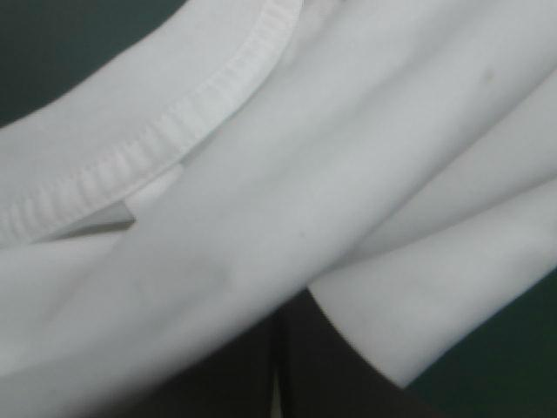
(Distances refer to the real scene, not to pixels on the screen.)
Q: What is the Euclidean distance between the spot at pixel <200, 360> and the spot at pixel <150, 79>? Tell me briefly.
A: Just about 7 centimeters.
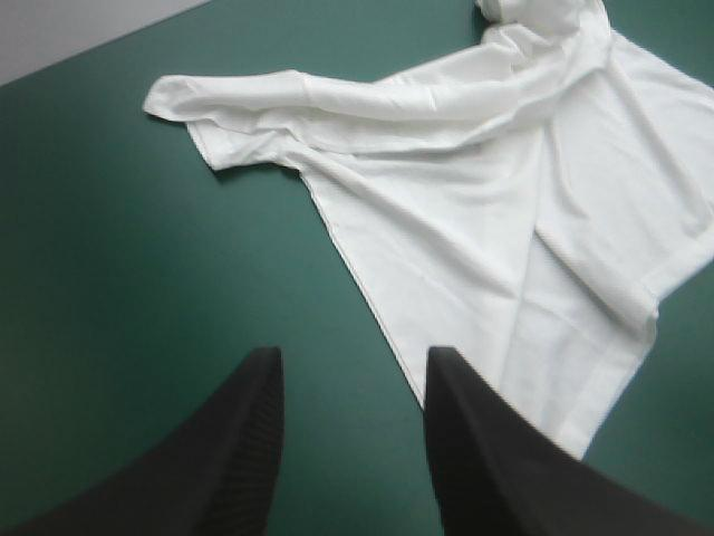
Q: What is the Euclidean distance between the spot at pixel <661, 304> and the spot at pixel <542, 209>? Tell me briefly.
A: Just about 12 centimeters.
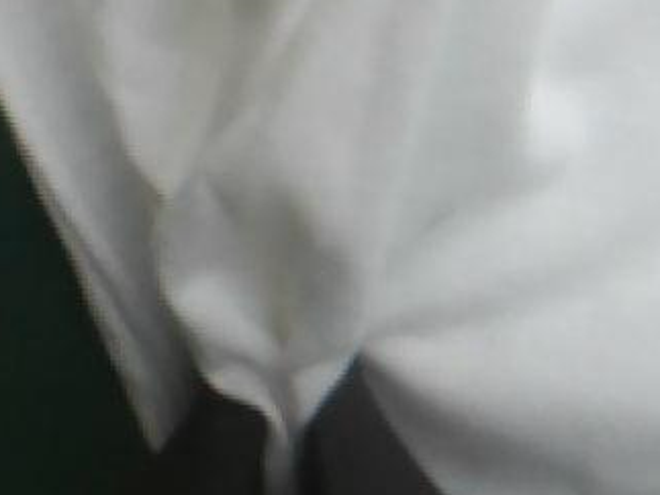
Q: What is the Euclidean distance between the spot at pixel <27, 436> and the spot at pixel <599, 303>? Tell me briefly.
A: Just about 7 centimeters.
